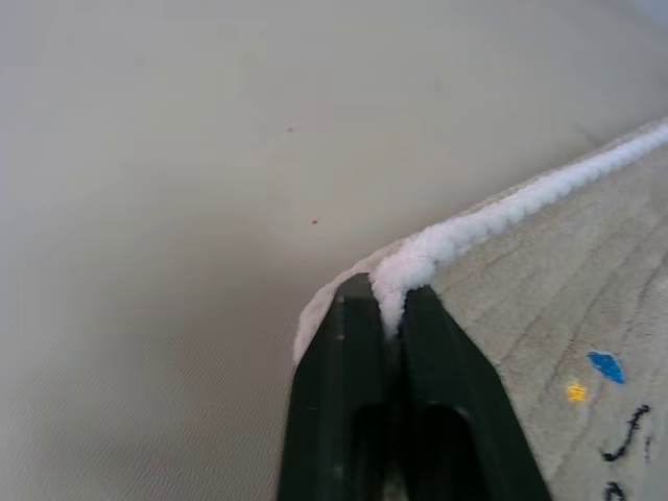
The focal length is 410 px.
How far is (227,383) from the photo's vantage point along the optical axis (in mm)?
124

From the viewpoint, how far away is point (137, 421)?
0.361 ft

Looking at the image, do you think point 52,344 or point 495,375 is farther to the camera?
point 52,344

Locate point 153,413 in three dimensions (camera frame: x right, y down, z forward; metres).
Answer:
(-0.049, 0.045, 0.112)

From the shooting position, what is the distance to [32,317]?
0.393ft

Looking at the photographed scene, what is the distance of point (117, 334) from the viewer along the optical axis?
12.3cm

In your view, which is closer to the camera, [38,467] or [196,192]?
[38,467]

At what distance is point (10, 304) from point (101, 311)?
2.5 cm

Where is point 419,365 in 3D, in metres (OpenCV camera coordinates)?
(0.013, 0.018, 0.065)

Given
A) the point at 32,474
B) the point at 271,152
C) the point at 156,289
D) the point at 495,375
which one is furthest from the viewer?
the point at 271,152

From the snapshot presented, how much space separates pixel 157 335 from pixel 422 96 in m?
0.211

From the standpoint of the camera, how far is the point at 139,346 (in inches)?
4.82

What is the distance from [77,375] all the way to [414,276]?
0.098m

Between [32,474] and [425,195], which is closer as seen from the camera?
[32,474]

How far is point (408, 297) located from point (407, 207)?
0.118 metres

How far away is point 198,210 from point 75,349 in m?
0.065

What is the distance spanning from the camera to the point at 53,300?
0.124m

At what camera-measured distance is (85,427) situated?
0.106 meters

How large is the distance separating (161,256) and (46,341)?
4.2 cm

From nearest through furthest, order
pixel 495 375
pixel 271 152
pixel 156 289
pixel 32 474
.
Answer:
pixel 495 375 → pixel 32 474 → pixel 156 289 → pixel 271 152

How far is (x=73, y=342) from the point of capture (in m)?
0.119

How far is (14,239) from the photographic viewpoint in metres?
0.133

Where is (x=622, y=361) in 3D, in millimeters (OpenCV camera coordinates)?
(92, 35, 129)
